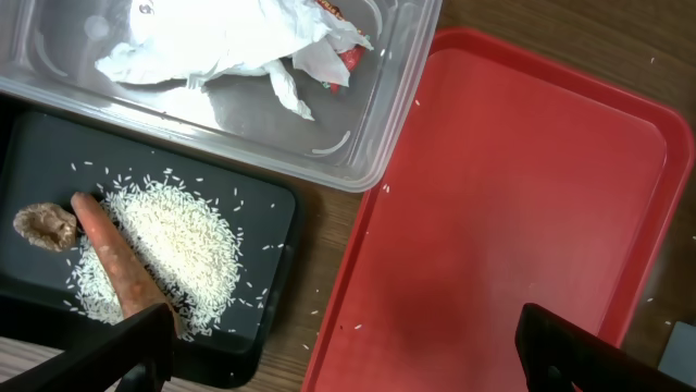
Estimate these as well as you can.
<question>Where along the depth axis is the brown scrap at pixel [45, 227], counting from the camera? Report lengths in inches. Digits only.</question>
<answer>11.4</answer>
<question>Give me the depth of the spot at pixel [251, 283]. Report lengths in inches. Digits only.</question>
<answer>12.9</answer>
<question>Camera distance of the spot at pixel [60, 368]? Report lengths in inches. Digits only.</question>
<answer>2.4</answer>
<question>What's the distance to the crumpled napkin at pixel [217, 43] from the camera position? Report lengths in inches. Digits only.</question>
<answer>11.1</answer>
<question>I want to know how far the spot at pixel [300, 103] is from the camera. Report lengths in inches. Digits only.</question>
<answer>11.5</answer>
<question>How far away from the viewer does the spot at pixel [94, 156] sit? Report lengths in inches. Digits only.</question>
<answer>12.0</answer>
